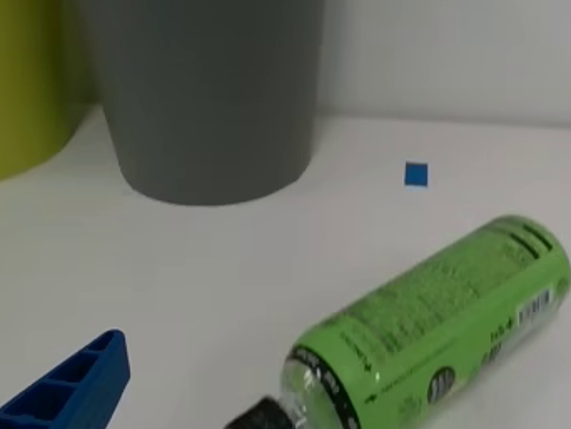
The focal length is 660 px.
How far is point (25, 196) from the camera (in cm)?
49.2
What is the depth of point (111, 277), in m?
0.415
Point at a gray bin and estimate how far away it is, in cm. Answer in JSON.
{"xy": [201, 15], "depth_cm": 41.0}
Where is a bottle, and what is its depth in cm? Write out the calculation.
Pixel: (363, 379)
Endpoints: (360, 299), (433, 409)
Size in the image = sqrt((433 - 360)^2 + (409 - 299)^2) = 132 px
Physical size ≈ 6.1 cm
Depth = focal length * physical size / size in the image = 660 * 6.1 / 132 = 30.5 cm
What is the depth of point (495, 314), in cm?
32.8
